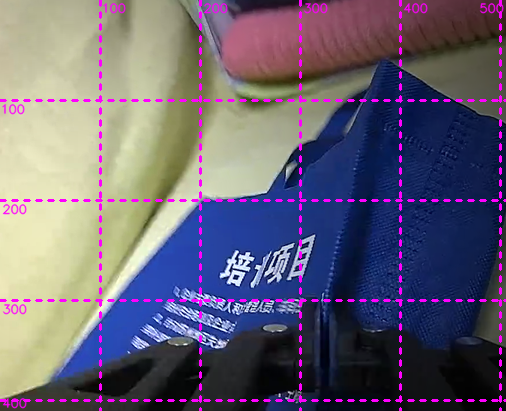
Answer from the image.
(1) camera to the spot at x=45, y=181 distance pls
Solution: The depth is 484 mm.
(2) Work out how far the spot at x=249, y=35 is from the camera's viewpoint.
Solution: Roughly 577 mm from the viewpoint.
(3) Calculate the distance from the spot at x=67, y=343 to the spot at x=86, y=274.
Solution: It's about 92 mm.
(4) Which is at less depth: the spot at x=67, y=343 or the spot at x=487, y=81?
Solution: The spot at x=487, y=81 is closer.
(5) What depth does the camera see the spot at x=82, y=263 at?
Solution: Around 513 mm.
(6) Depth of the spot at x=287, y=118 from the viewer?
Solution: 559 mm, roughly.
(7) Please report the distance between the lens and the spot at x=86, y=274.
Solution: Estimated at 515 mm.
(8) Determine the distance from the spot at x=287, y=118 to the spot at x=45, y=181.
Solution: That's roughly 319 mm.
